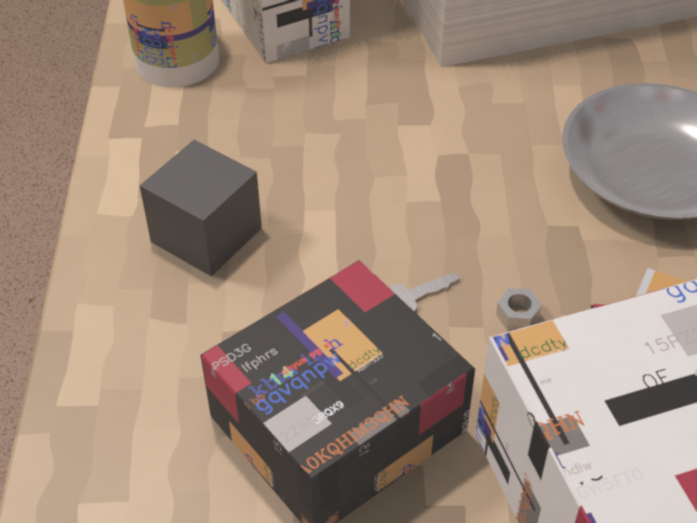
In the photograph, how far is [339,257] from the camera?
609 mm

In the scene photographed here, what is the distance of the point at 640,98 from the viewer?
0.67m

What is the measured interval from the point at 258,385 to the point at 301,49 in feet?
0.97

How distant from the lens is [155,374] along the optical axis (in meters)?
0.56

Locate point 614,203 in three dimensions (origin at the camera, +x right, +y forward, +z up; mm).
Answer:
(142, 607, 31)

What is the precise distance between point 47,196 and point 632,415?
1.37 meters

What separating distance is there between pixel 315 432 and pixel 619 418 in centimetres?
13.8

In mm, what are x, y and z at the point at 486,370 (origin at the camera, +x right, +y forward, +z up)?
(52, 429, -41)

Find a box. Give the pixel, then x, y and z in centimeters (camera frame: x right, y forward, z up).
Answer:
(338, 394), at (-0.4, 49.0, -5.7)

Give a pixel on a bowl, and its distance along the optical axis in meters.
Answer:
(638, 148), 0.659 meters

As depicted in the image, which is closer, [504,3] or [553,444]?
[553,444]

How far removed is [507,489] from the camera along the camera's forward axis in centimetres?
44.0

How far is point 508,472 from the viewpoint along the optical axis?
43.4cm

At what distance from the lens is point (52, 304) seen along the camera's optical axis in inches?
23.16

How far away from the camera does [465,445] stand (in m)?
0.53

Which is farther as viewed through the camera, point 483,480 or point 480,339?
point 480,339

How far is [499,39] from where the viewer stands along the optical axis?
2.337 feet
